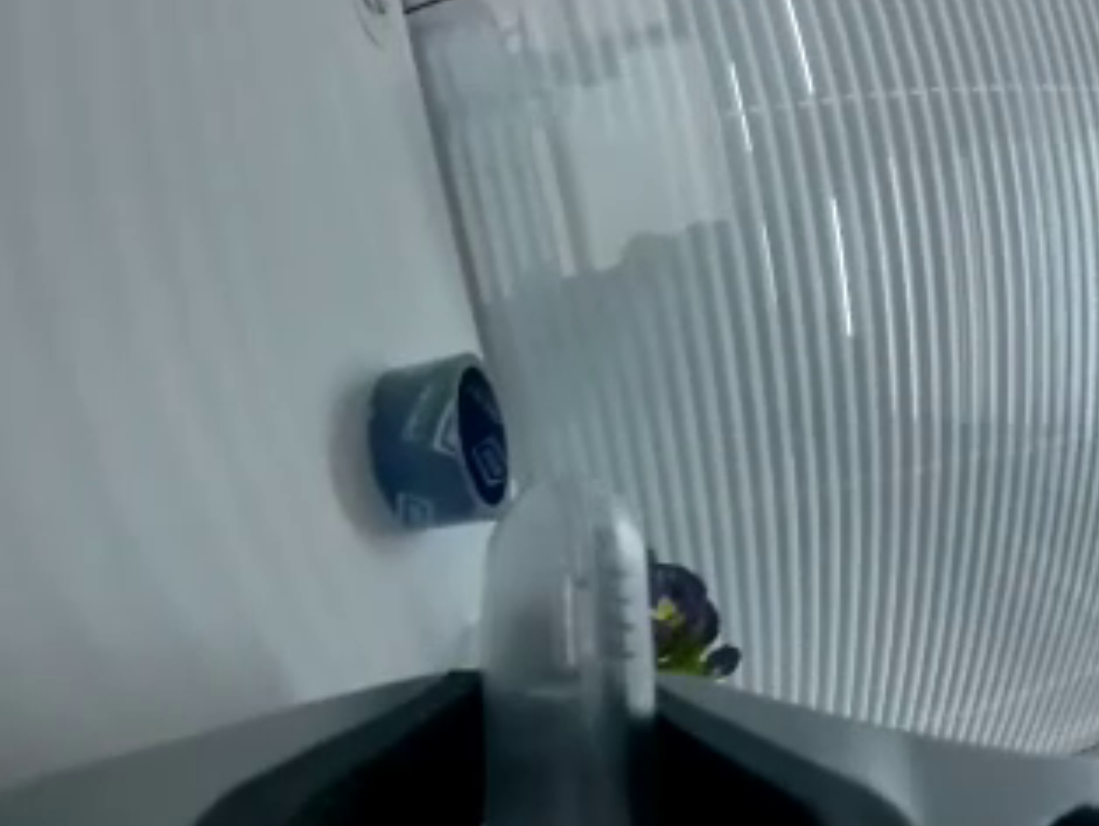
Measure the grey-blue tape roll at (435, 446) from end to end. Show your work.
Physical size ≈ 8.5 cm
Opposite edges: (424, 367), (450, 526)
Size in the image = √((450 − 424)² + (526 − 367)²) = 161 px
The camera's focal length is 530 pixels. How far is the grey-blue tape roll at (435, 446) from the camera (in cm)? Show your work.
Distance = focal length × physical size / size in the image = 530 × 8.5 / 161 = 28.0 cm
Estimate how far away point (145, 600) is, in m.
0.13
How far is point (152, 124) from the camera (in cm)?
15.0
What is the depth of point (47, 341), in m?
0.11
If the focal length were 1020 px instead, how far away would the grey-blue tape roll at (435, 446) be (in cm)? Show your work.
Distance = focal length × physical size / size in the image = 1020 × 8.5 / 161 = 53.9 cm
